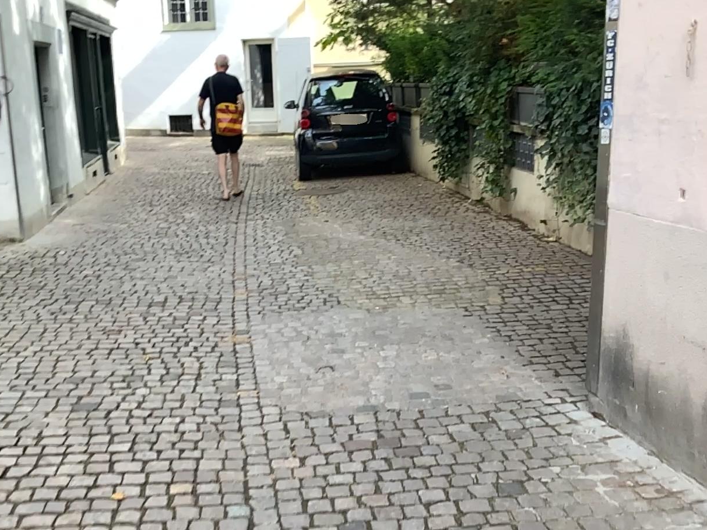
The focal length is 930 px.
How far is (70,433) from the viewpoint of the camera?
3.90m

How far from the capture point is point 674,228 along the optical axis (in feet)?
10.9

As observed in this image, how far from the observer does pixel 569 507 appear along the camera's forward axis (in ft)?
10.4

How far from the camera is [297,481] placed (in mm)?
3432

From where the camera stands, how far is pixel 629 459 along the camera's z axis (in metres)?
3.51

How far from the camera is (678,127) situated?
10.8 ft

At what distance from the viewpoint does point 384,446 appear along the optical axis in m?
3.73

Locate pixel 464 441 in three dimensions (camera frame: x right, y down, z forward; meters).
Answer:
(0.44, 0.71, 3.75)

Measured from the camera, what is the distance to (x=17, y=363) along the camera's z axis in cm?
484

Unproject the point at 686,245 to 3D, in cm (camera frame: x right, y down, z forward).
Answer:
(114, -6, 326)

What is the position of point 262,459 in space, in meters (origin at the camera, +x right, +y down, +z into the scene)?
(-0.36, 0.77, 3.64)

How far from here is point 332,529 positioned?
10.0ft
